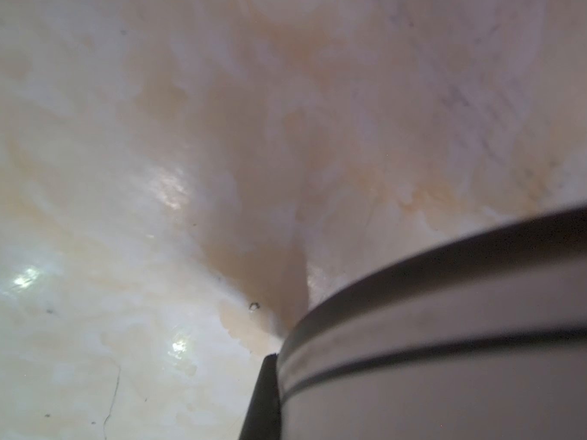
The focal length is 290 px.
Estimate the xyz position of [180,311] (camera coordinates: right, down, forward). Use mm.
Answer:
(-38, 29, 98)

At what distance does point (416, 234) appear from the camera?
91 mm

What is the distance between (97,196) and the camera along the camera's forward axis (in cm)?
7.6

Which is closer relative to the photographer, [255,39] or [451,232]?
[255,39]

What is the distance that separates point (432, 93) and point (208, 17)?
0.179 ft

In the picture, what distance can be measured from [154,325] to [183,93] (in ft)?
0.245

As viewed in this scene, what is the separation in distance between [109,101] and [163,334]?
74 millimetres

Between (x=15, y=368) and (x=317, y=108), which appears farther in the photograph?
(x=15, y=368)

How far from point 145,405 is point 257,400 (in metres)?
0.077

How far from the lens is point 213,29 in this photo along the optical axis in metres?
0.060

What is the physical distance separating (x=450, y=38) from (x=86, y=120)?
86 mm

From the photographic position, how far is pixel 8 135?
6.6 cm

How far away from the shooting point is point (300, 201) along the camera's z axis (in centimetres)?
8.2

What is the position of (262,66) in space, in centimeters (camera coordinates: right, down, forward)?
(-0.7, -3.3, 6.4)

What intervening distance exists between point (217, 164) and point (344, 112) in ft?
0.113

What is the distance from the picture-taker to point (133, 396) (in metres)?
0.119

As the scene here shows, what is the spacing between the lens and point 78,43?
59mm

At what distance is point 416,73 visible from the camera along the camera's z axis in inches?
2.68

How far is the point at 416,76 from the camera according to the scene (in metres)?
0.068

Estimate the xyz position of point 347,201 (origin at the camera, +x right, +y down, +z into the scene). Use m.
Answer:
(0.015, -0.005, 0.083)
